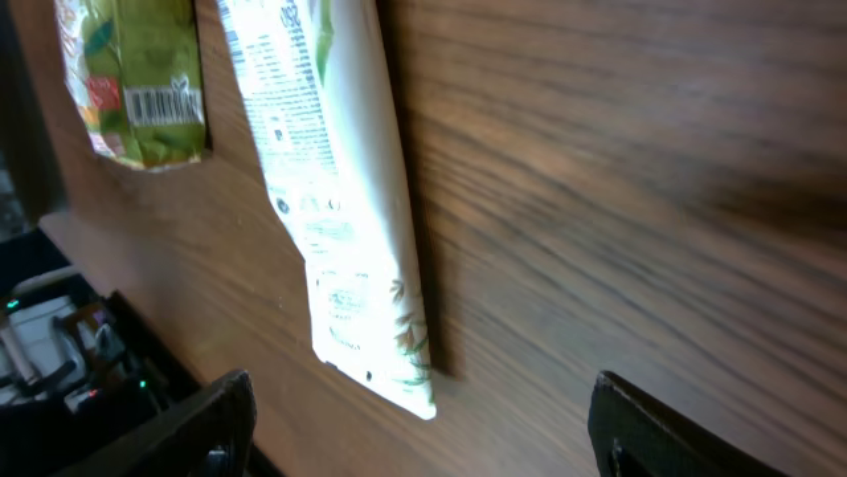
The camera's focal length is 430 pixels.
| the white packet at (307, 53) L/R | left |
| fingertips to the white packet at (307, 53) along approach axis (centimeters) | 7.9 |
